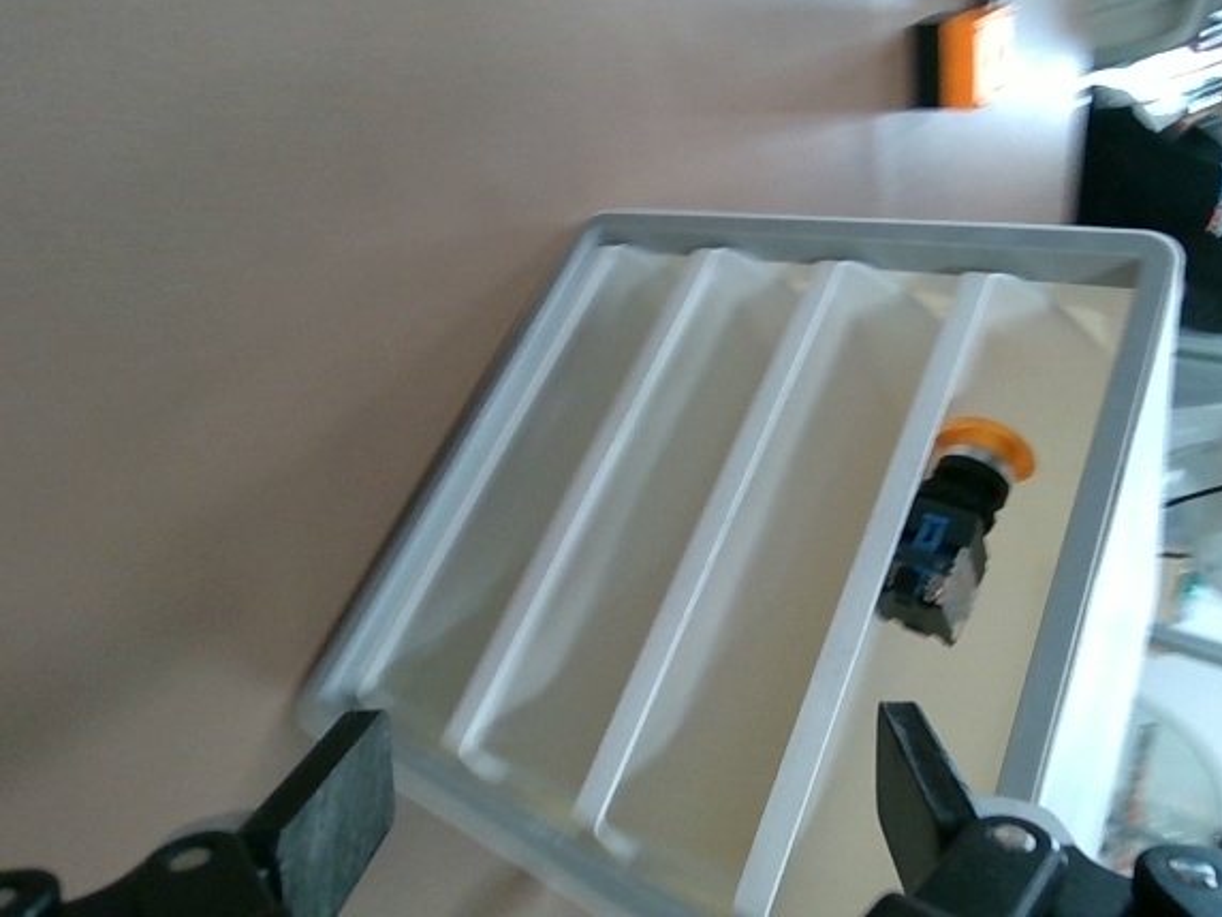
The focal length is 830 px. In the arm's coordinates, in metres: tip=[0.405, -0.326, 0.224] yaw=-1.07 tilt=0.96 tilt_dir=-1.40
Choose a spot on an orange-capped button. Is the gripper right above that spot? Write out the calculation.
Orange-capped button: pixel (958, 533)
Spot straight below the gripper: (143, 463)
Error right in the picture ≈ 0.161 m
Error up in the picture ≈ -0.027 m
Picture right, in the arm's axes = (cos(yaw), sin(yaw)) = (cos(-1.07), sin(-1.07)) = (0.480, -0.877)
Picture up, in the arm's axes = (-sin(yaw), cos(yaw)) = (0.877, 0.480)
Move = error right × picture right + error up × picture up = 0.161 × (0.480, -0.877) + (-0.027) × (0.877, 0.480) = (0.054, -0.154) m
Target = tip + move = (0.405, -0.326) + (0.054, -0.154) = (0.459, -0.480) m
Length of the move = √(0.054² + (-0.154)²) = 0.163 m
Lined up (within 0.02 m)? 0.163 ≥ 0.02, so no
